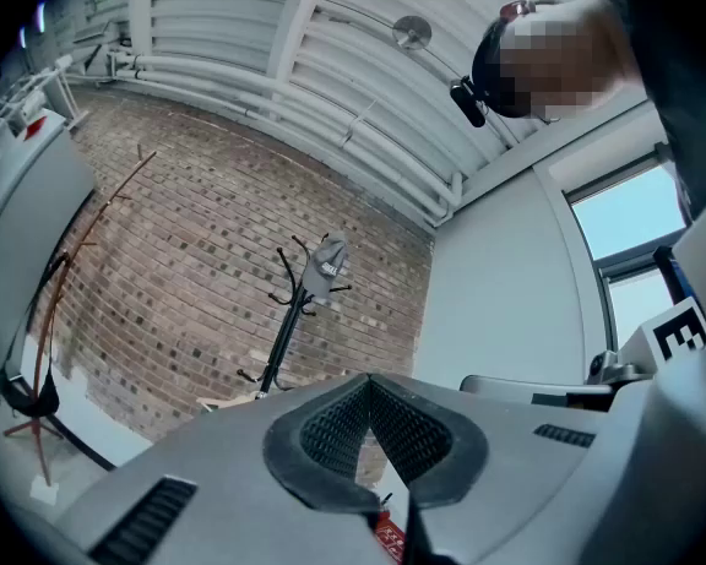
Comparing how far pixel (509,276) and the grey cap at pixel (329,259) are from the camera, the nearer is the grey cap at pixel (329,259).
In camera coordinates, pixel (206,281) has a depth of 86 cm.
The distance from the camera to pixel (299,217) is 119 cm.
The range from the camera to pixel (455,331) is 115 cm.
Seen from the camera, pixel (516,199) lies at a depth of 111 cm.
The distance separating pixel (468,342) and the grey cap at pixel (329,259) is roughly 102 cm.
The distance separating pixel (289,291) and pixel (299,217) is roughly 51 cm.
